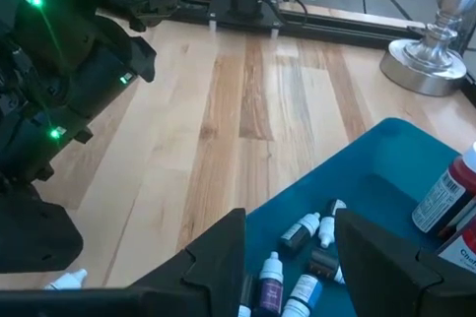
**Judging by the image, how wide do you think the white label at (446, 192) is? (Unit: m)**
0.021

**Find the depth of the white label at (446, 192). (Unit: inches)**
10.4

